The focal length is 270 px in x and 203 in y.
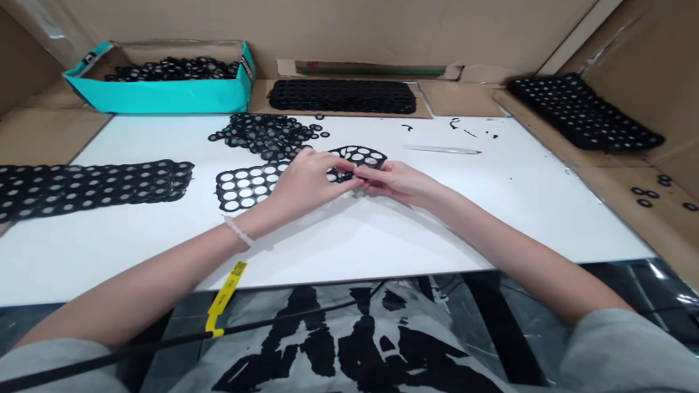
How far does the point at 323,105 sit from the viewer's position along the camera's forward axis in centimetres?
53.4

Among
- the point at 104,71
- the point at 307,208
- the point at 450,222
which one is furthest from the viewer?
the point at 104,71

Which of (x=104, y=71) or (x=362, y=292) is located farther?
(x=104, y=71)

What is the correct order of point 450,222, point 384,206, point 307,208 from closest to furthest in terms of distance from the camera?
point 307,208 → point 450,222 → point 384,206

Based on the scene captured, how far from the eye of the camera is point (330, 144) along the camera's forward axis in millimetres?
490

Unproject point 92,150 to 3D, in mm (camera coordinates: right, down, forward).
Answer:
(-433, -104, 429)

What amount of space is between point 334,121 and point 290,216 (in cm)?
31.7

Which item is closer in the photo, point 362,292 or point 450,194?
point 450,194

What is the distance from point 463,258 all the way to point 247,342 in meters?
0.308

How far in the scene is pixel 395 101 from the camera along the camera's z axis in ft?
1.786

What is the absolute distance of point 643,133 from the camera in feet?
1.754

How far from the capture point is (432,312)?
16.74 inches

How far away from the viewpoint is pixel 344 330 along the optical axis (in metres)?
0.339

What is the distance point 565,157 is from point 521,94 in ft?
0.843

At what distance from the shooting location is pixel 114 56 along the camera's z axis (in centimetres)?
50.1

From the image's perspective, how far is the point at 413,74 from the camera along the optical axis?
68.5 cm

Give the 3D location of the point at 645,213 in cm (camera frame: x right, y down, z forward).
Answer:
(47.0, 3.2, 45.7)

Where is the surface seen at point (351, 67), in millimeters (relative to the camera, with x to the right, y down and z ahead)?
(6, -438, 633)

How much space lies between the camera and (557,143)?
55.1 cm

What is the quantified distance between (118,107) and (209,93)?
18.8 cm

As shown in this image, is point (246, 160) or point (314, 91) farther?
point (314, 91)

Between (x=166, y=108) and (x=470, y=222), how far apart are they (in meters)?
0.580

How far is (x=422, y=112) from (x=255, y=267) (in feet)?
1.692
